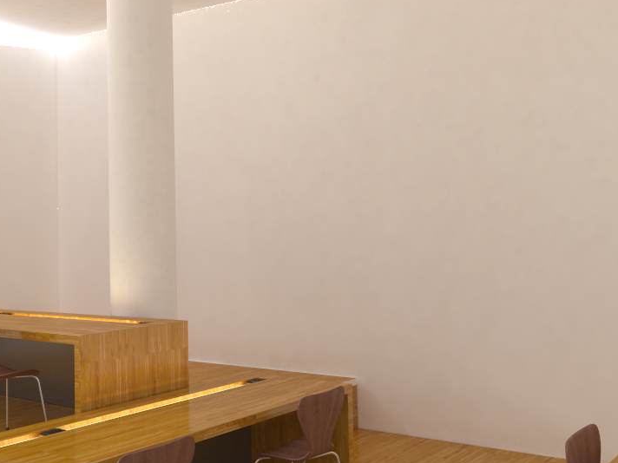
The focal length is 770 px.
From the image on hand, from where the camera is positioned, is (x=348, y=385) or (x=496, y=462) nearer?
(x=348, y=385)

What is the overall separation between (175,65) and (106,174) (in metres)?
1.37

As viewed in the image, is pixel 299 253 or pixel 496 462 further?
pixel 299 253

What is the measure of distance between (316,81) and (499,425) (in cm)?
292

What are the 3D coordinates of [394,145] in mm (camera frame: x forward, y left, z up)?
(5695, -633, 641)

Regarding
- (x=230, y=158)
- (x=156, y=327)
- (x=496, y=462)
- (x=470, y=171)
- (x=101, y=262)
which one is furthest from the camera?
(x=101, y=262)

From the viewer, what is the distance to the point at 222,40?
6.69 m

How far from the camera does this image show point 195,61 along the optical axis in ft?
22.6

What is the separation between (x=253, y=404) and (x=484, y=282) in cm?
207

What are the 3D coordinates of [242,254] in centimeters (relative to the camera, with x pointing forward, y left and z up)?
(657, 57, -19)

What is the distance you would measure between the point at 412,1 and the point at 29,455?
4056 mm

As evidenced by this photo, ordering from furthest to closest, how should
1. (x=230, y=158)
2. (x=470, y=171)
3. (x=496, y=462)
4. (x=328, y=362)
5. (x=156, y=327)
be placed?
(x=230, y=158)
(x=328, y=362)
(x=470, y=171)
(x=496, y=462)
(x=156, y=327)

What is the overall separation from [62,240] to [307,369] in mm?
3324

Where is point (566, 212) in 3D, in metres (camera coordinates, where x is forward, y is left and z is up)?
(4.96, -1.65, 0.12)

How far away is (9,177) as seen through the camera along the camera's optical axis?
25.0ft

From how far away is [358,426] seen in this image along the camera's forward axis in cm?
590

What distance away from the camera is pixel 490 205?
5.26 meters

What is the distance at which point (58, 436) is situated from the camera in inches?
133

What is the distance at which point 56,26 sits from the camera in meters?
7.48

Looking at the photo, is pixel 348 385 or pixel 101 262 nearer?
pixel 348 385

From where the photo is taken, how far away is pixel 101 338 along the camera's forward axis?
3.97 metres

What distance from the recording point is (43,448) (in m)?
3.18

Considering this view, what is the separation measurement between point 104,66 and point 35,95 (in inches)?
33.6
